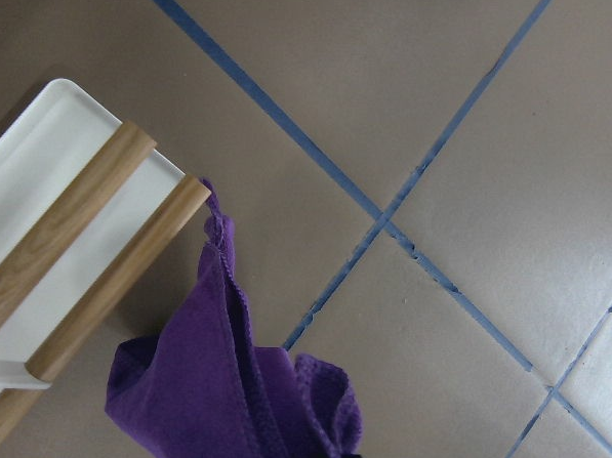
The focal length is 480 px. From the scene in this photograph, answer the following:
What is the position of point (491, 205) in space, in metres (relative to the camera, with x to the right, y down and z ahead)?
(0.190, -0.024, 0.491)

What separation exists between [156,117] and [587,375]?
669 mm

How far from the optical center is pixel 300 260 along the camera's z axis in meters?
0.40

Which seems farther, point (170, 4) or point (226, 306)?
point (170, 4)

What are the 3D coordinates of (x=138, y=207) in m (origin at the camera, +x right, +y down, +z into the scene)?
(-0.115, -0.015, 0.328)

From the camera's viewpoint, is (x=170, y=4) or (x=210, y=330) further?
(x=170, y=4)

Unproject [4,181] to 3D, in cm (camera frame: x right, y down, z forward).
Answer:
(-18.3, -2.9, 28.7)

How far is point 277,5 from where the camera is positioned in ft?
1.11

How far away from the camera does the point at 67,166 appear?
30.1cm

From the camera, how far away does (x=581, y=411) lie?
27.20 inches

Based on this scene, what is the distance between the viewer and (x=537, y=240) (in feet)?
1.77

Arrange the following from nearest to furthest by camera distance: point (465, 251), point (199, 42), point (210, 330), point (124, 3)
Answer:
point (210, 330) < point (124, 3) < point (199, 42) < point (465, 251)

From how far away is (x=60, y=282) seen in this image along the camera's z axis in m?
0.32

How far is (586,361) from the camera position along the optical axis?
658mm

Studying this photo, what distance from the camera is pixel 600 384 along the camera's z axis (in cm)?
69.3

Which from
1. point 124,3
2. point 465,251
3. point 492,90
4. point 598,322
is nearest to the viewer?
point 124,3

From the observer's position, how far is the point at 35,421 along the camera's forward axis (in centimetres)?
33.7

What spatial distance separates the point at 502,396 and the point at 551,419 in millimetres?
130

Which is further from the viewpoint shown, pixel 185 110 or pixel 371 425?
pixel 371 425

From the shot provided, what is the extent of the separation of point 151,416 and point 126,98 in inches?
7.73

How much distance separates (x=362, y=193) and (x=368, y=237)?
4.2 centimetres

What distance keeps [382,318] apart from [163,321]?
0.687 ft

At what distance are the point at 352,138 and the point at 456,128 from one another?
0.375 feet
